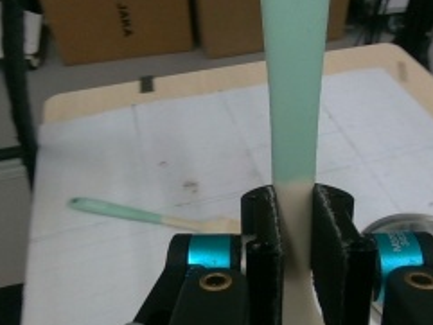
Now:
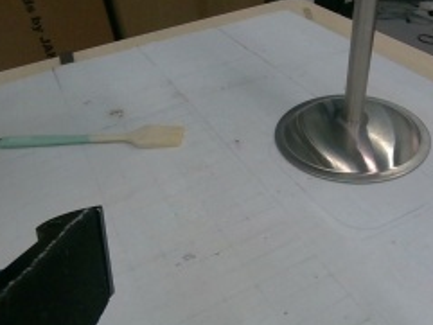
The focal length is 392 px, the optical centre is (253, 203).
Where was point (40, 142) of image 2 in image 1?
[114, 212]
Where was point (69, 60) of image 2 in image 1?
[149, 88]
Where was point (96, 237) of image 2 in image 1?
on the gripper
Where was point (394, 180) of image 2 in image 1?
out of view
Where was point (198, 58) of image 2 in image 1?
hidden
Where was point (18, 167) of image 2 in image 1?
[91, 240]
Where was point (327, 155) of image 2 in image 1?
hidden
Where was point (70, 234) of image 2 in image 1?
on the gripper
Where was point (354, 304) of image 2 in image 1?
out of view
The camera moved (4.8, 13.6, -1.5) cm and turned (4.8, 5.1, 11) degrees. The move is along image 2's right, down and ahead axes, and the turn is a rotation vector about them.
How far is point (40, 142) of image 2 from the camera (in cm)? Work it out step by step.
Same point in image 1: (114, 212)
Lens distortion: small
With the camera's turn undone = (114, 212) rotated by (-4.8, -5.1, -11) degrees = (80, 277)
Shift in y = 277 − 142 = 135 px
Pixels from centre = 277 − 203 = 74 px
Depth = (focal length × move down − pixels from centre × move ahead) ÷ shift = (392 × 13.6 − 74 × (-1.5)) ÷ 135 = (5331.2 − (-111)) ÷ 135 = 5442.2 ÷ 135 = 40.3 cm
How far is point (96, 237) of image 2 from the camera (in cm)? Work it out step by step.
Same point in image 1: it moves with the camera, so can't triangulate
Estimated depth ≈ 7.8 cm
